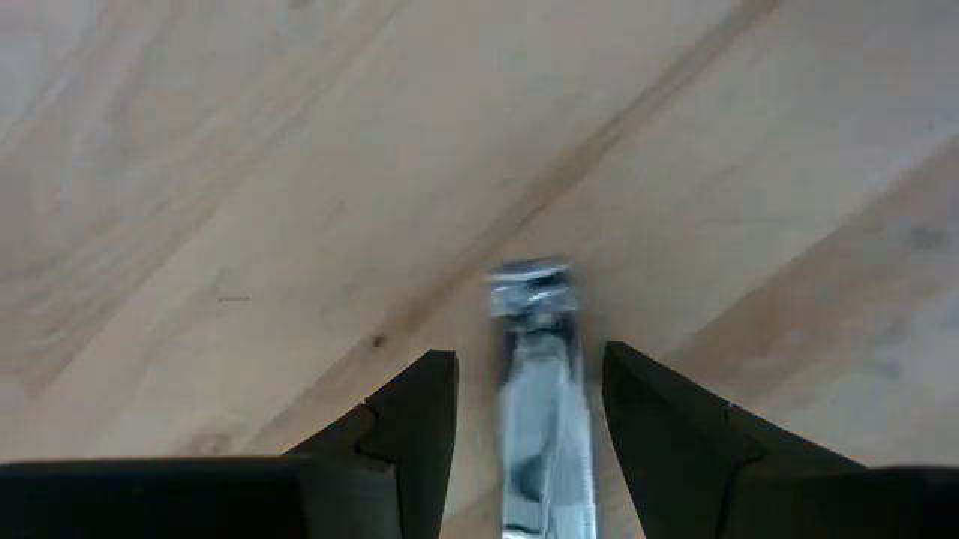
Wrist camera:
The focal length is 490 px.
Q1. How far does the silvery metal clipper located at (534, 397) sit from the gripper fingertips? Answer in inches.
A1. 0.3 in.

